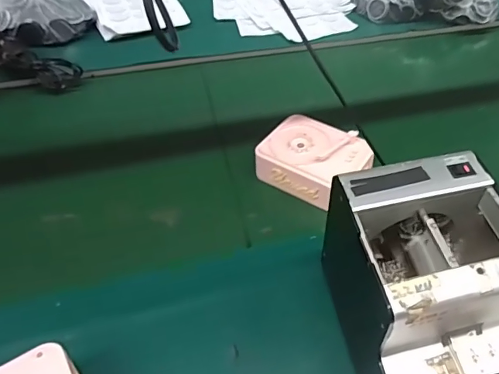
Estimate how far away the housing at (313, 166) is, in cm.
57.4
